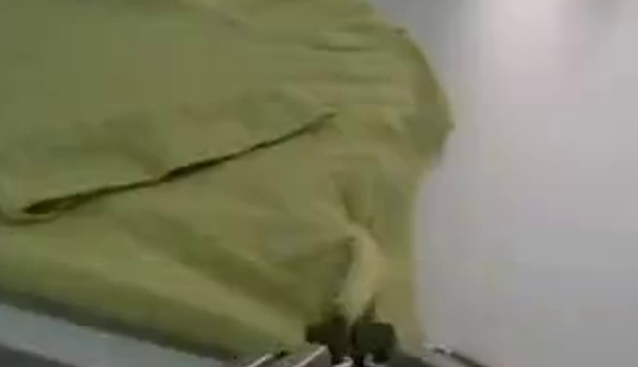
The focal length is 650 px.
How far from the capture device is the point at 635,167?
0.326 m

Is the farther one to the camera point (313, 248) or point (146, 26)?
point (146, 26)

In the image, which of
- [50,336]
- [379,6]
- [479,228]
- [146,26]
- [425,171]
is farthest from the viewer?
[379,6]

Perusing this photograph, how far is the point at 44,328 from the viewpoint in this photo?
0.237 m

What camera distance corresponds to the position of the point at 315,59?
0.398m

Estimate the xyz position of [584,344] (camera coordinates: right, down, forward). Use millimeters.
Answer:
(98, 59, 236)

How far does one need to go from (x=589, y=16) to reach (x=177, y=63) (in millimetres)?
303

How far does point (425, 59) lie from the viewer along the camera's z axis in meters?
0.399

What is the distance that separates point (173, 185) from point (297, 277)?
81 millimetres

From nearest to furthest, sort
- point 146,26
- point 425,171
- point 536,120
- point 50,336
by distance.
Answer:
point 50,336, point 425,171, point 536,120, point 146,26

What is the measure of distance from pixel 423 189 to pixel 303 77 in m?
0.113

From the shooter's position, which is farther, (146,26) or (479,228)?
(146,26)

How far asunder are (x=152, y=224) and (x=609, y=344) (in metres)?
0.184

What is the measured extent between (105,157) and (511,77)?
0.242 m

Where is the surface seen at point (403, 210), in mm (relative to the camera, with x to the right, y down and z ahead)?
(37, 12, 287)

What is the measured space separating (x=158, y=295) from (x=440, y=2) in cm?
33.6

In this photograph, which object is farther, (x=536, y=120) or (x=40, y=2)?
(x=40, y=2)

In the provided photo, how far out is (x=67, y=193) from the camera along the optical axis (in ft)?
0.919

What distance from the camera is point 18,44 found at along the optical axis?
0.402m

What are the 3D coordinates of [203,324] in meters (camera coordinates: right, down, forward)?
(-0.041, 0.050, 0.230)

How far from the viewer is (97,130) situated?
31.9cm

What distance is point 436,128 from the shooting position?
1.130ft

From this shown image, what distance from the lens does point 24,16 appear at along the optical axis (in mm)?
433
